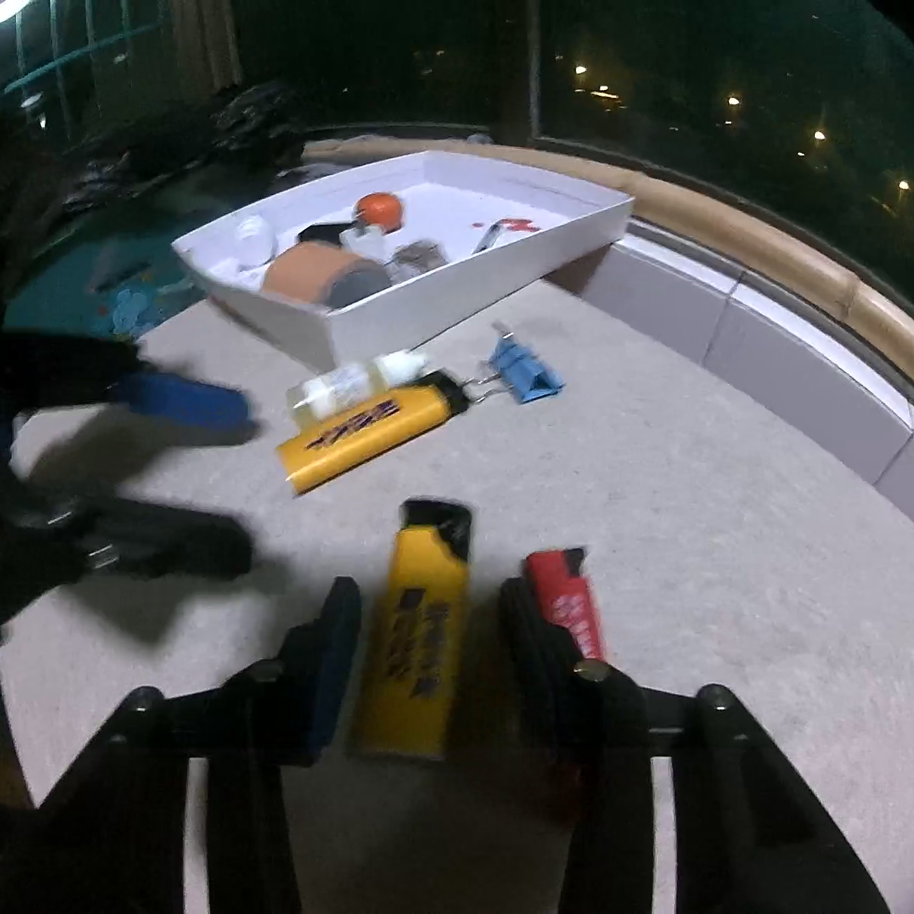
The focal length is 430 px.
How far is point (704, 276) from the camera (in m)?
0.28
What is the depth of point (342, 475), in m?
0.16
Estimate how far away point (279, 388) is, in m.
0.20
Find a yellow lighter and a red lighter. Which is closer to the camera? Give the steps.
Yellow lighter: pixel (403, 709), depth ≈ 9.1 cm
Red lighter: pixel (552, 572), depth ≈ 11.2 cm
Depths: 9.1 < 11.2
Closer: yellow lighter
